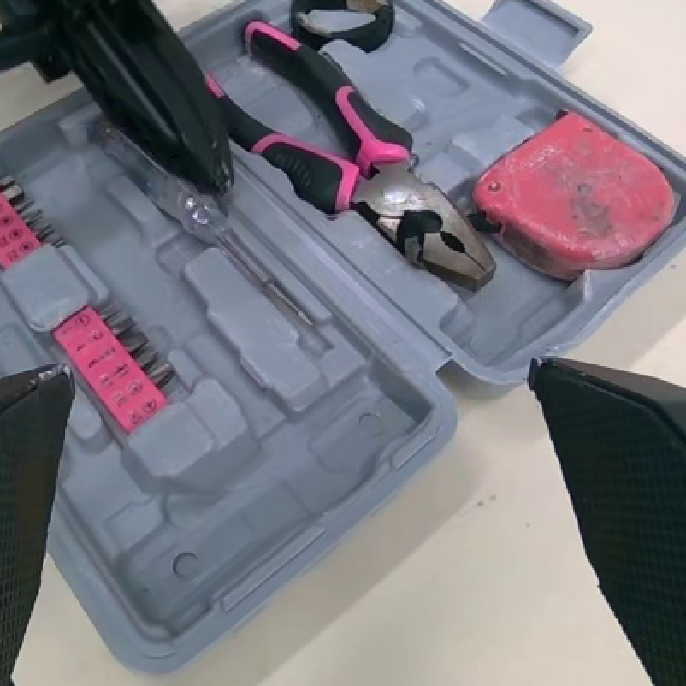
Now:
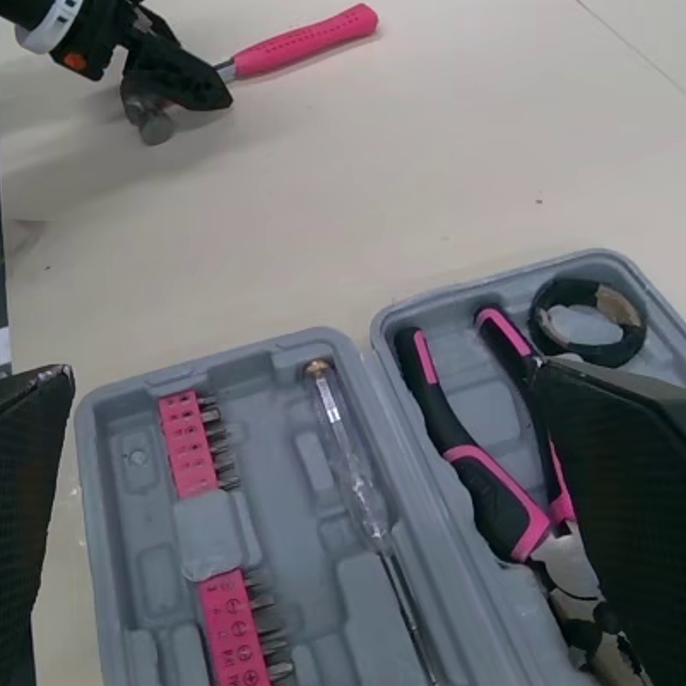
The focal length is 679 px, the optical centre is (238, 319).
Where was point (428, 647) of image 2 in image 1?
[289, 303]
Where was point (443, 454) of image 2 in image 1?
[251, 149]
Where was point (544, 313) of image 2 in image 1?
[304, 16]
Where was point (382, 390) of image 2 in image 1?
hidden
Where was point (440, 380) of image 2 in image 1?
[229, 98]
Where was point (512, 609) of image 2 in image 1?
[350, 246]
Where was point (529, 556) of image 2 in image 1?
[351, 201]
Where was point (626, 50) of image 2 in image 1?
out of view
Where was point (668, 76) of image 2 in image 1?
out of view
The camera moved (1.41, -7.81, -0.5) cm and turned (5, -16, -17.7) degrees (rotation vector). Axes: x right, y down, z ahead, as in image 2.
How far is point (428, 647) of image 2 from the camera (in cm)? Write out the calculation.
Same point in image 1: (289, 303)
Lens distortion: small
With the camera's turn undone = (289, 303) rotated by (-5, 16, 17.7) degrees = (480, 411)
Parallax in y = 411 - 647 = -236 px
Pixels from centre = 411 - 319 = 92 px
Depth = (focal length * move down - pixels from centre * move ahead) / parallax = (679 * (-7.81) - 92 * (-0.5)) / (-236) = (-5302.99 - (-46)) / (-236) = -5256.99 / (-236) = 22.3 cm
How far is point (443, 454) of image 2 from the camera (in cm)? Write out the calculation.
Same point in image 1: (251, 149)
Lens distortion: small
With the camera's turn undone = (251, 149) rotated by (-5, 16, 17.7) degrees = (487, 245)
Parallax in y = 245 - 454 = -209 px
Pixels from centre = 245 - 319 = -74 px
Depth = (focal length * move down - pixels from centre * move ahead) / parallax = (679 * (-7.81) - (-74) * (-0.5)) / (-209) = (-5302.99 - 37) / (-209) = -5339.99 / (-209) = 25.6 cm
